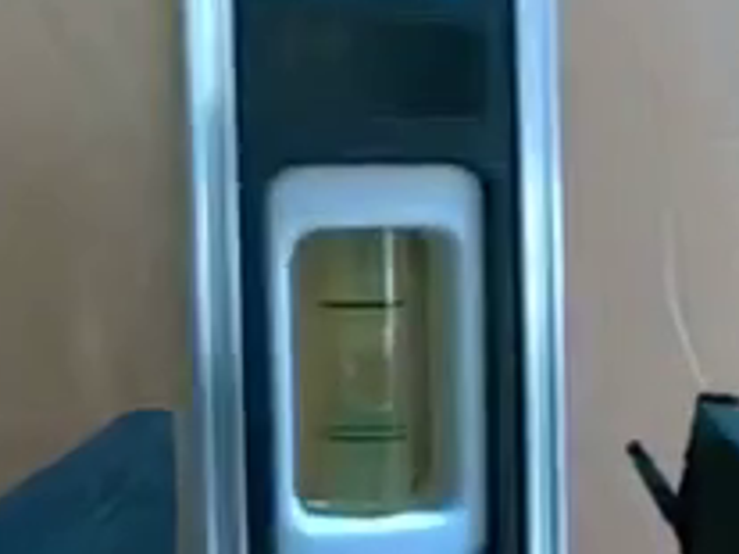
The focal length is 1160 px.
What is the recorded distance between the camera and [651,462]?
0.483 feet

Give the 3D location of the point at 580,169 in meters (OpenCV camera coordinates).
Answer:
(0.026, -0.013, 0.143)

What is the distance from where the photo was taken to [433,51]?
4.91 inches

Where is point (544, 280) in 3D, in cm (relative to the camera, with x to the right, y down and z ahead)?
(2.0, 0.0, 13.3)

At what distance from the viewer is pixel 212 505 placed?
122 millimetres

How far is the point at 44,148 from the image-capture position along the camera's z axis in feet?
0.417

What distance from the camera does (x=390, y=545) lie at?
0.126 metres

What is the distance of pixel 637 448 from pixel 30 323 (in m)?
0.075

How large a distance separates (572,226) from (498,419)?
0.028m

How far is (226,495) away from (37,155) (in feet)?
0.140

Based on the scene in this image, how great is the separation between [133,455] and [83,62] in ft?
0.179

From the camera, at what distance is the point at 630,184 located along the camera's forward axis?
145 mm

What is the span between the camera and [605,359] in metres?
0.145

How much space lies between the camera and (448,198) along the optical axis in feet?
0.412

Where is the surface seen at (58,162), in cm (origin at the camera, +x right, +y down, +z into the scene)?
(-3.5, -1.3, 12.8)

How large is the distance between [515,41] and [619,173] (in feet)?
0.085

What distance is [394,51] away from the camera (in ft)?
0.405

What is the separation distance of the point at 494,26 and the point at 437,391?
0.040m
